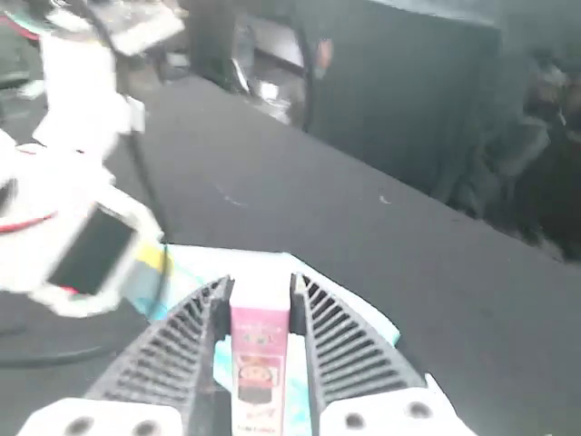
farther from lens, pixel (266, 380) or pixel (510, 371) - Pixel (510, 371)
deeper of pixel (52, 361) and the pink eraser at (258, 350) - Pixel (52, 361)
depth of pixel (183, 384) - 85 mm
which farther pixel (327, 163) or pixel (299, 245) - Pixel (327, 163)
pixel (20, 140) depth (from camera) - 530 mm
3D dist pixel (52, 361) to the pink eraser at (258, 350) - 260 mm
